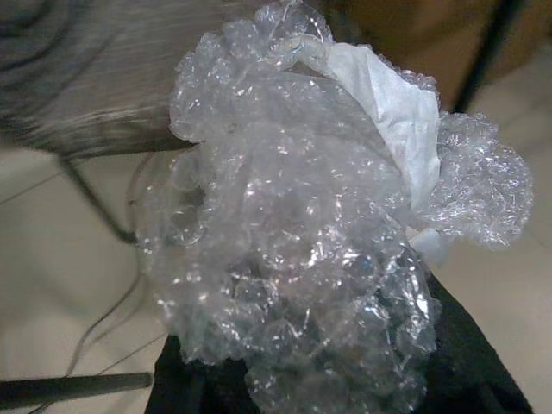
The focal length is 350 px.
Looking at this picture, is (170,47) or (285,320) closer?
(285,320)

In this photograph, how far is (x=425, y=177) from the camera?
0.289ft

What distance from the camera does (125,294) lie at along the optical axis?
775 mm

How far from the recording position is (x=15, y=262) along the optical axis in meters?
0.836

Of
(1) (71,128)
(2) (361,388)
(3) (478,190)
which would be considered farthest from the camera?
(1) (71,128)

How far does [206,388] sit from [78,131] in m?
0.470

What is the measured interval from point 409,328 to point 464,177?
0.058 meters

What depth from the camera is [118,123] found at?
439mm

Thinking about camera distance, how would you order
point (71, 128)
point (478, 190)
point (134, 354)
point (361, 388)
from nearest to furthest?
point (361, 388)
point (478, 190)
point (71, 128)
point (134, 354)

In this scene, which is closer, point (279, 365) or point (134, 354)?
point (279, 365)

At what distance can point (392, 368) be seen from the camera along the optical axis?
61 millimetres

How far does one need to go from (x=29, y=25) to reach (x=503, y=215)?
23.45 inches

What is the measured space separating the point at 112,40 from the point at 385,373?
58.1cm

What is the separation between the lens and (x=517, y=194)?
0.345ft

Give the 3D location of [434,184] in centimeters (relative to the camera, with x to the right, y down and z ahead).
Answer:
(4.0, -0.6, 9.3)

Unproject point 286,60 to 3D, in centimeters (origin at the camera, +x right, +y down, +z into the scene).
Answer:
(0.1, -3.6, 8.6)

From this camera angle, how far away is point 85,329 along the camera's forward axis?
75.8cm

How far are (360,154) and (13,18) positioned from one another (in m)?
0.567

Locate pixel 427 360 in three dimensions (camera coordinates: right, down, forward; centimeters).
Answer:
(2.5, 2.6, 6.0)

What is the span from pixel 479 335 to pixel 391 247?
2.2 cm

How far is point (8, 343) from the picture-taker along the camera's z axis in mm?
770

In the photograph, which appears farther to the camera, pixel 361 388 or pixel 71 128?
pixel 71 128

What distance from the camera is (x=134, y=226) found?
836 millimetres
